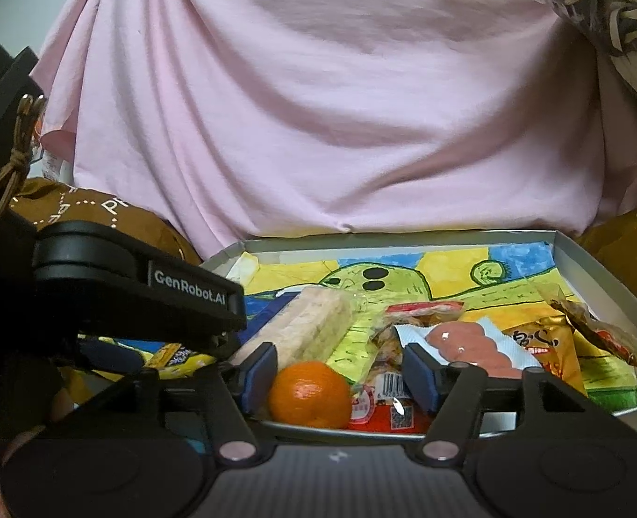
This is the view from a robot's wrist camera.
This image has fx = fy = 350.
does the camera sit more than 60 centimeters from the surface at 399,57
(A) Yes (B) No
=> B
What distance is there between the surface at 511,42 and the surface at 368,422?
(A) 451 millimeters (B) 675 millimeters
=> A
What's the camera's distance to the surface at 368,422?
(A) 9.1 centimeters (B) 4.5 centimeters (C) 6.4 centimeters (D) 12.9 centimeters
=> D
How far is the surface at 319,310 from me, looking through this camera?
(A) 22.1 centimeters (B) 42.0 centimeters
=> A
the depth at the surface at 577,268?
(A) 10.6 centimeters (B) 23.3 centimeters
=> B
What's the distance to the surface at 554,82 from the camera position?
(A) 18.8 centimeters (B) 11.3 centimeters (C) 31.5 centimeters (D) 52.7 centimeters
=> C
